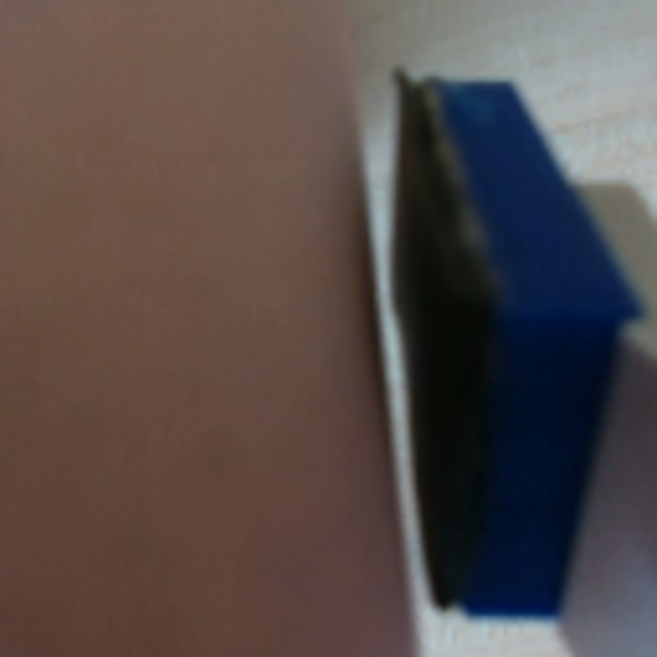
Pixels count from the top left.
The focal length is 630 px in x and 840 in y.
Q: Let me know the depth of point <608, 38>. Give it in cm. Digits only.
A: 31.1
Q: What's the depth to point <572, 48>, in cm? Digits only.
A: 31.2
